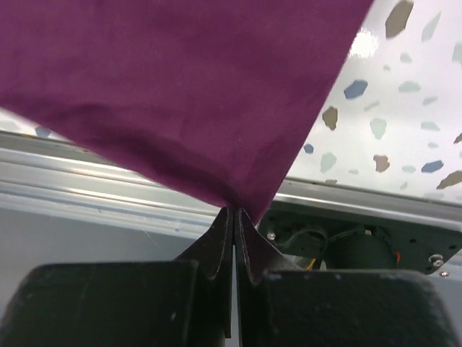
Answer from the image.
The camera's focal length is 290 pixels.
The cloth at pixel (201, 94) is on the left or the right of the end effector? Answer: Hmm, left.
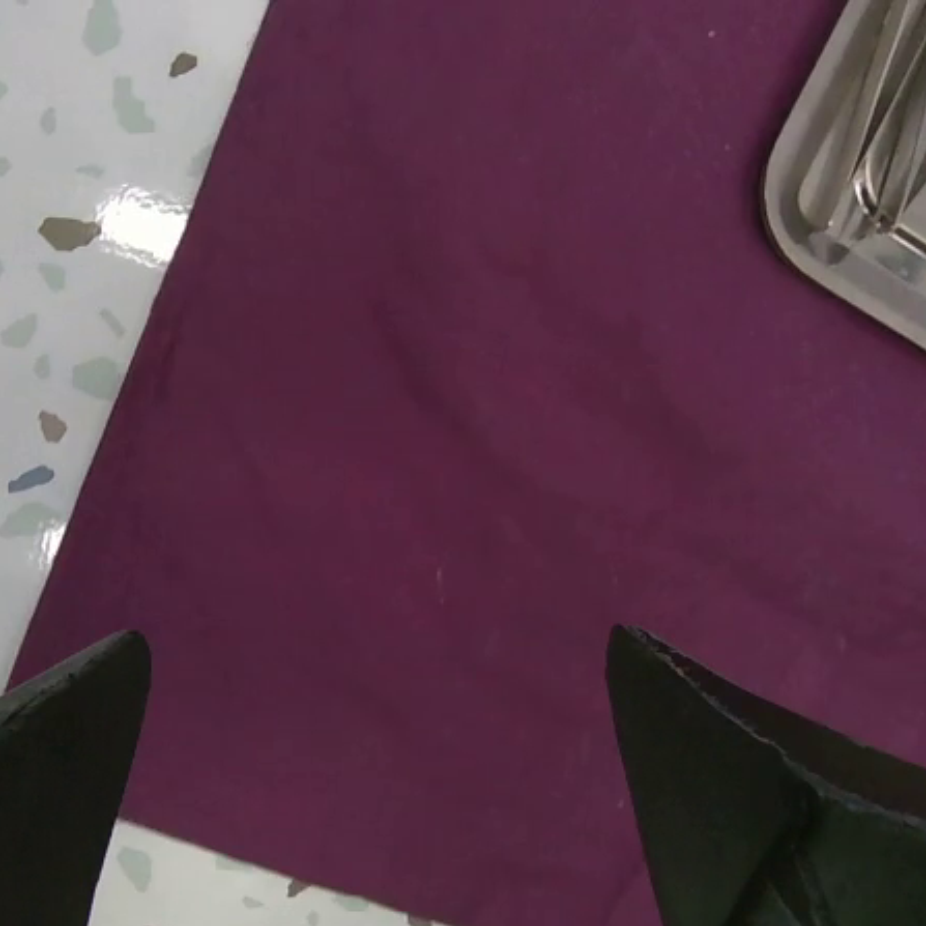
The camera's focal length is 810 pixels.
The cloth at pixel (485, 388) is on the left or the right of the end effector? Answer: Hmm, right.
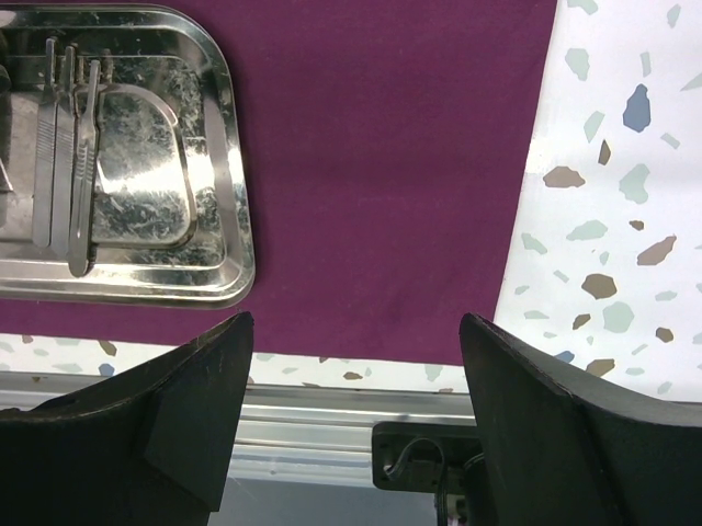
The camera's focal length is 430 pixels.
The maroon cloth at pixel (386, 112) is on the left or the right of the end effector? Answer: Hmm, right.
